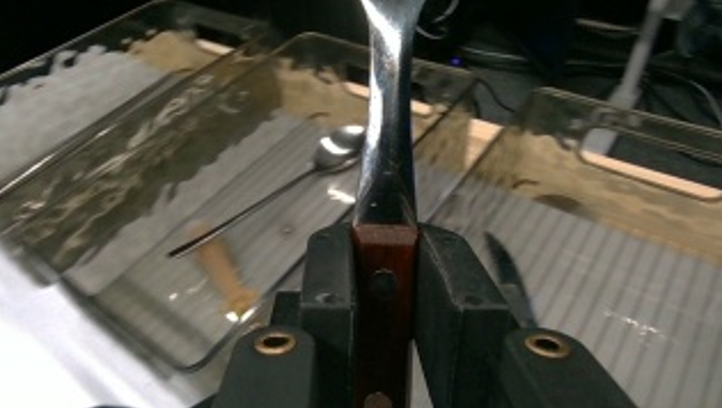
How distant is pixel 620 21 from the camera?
6.301ft

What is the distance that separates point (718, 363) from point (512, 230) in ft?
0.42

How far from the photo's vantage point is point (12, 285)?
33.1cm

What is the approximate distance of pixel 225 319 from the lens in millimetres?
299

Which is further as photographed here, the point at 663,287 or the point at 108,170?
the point at 108,170

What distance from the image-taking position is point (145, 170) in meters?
0.35

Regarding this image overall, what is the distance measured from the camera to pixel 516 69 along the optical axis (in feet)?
5.62

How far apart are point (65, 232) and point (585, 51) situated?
1.91 m

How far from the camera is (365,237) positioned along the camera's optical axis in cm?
9.2

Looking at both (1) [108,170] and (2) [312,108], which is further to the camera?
(2) [312,108]

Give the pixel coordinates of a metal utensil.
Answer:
(386,124)

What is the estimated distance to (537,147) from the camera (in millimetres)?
346

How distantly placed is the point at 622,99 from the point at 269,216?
161.8 cm

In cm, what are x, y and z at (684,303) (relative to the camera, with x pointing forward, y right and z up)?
(28.8, 18.2, -5.7)

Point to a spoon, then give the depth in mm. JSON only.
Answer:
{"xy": [340, 147], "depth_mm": 389}

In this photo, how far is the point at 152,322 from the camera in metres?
0.30

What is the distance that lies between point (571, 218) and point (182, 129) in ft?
0.94

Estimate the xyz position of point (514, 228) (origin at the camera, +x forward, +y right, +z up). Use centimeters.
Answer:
(33.8, 10.2, -1.6)

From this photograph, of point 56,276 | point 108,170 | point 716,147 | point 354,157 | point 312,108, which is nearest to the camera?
point 56,276
